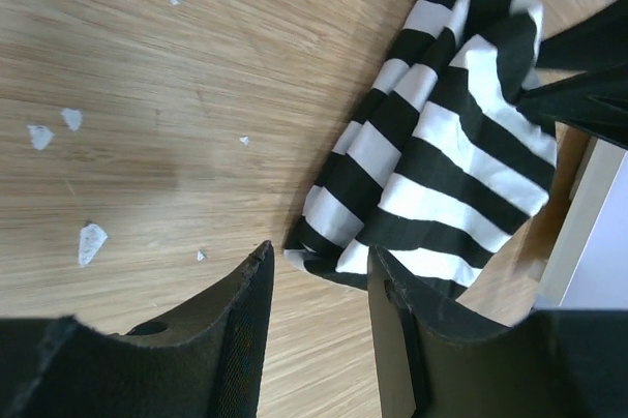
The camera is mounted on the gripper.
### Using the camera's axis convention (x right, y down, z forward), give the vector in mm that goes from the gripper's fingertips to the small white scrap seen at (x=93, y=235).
[-82, -6, -5]

